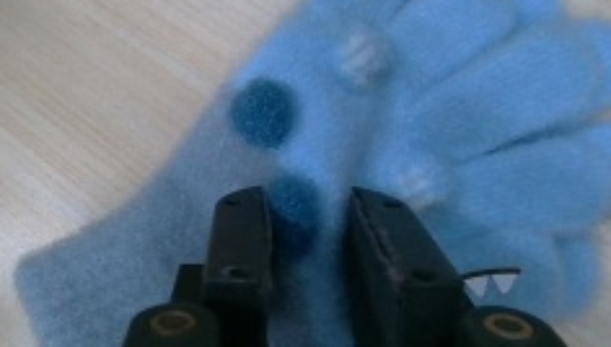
- Does the light blue glove @ (428,141) lie farther from the camera than pixel (40,11)?
- Nope.
- Pick the nearer of pixel (78,50) and pixel (327,169).
- Pixel (327,169).
- Depth estimate for pixel (244,125), please.
- 9.7cm.
- Depth of pixel (363,9) from the viewer?
- 10.8cm.
- Could you estimate how far pixel (402,110) is from the camera?
- 10.3cm.
- What is the distance between the camera and pixel (102,337)?
- 9.6cm.
